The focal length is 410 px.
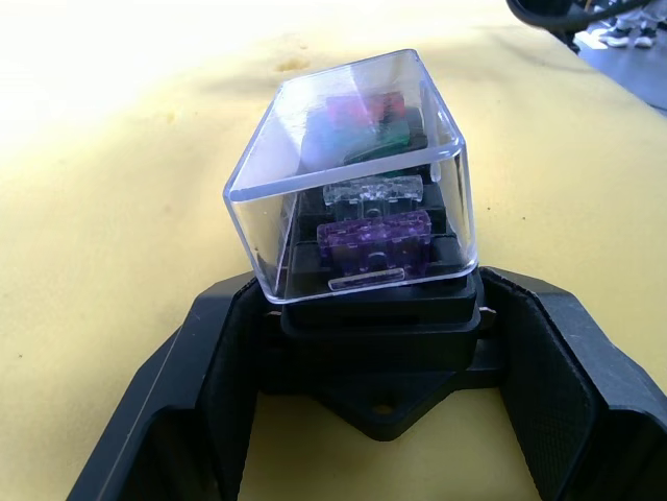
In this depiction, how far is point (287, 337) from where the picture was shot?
0.078m

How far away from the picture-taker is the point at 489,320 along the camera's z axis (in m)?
0.082

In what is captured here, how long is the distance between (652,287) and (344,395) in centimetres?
9.0

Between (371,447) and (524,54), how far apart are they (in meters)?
0.252

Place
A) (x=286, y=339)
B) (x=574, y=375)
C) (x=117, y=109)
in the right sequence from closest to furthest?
(x=574, y=375)
(x=286, y=339)
(x=117, y=109)

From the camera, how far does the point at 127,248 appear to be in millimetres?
128

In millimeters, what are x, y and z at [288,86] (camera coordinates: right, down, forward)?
(-11, -45, 114)

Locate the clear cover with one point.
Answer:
(354, 157)

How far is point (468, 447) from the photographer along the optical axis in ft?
0.274

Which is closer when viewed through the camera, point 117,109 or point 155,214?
point 155,214

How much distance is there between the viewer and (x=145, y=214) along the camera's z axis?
0.463 ft

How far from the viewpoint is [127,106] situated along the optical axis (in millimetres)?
208

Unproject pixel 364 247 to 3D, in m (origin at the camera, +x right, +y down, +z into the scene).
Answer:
(0.006, 0.000, 0.074)

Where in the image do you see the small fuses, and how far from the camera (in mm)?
(374, 233), 75 mm

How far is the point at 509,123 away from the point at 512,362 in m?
0.138

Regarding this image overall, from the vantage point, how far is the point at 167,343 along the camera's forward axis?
0.064m

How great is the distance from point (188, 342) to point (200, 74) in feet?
0.709

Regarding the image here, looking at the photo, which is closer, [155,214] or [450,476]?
[450,476]

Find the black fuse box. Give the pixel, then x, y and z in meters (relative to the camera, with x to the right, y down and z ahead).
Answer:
[380, 350], at (0.010, 0.019, 0.077)

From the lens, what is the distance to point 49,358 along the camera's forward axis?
0.327 ft
